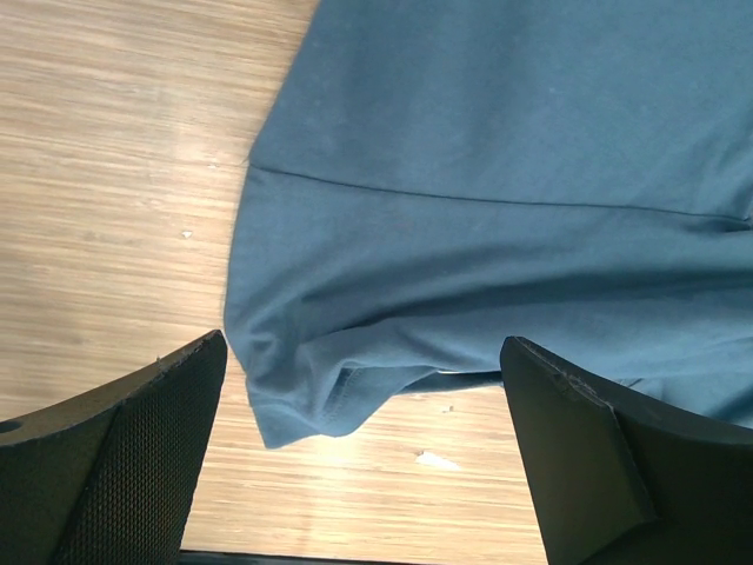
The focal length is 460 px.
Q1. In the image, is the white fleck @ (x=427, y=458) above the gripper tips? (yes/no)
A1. no

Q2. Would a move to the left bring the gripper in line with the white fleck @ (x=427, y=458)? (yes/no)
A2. no

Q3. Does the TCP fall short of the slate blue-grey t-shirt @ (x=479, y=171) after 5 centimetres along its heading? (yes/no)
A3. yes

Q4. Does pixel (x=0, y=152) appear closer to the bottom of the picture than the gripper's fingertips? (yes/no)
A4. no

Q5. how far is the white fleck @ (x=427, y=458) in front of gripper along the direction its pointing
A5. 3.0 centimetres

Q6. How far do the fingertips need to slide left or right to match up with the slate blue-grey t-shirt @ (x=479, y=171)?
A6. right by 5.0 centimetres

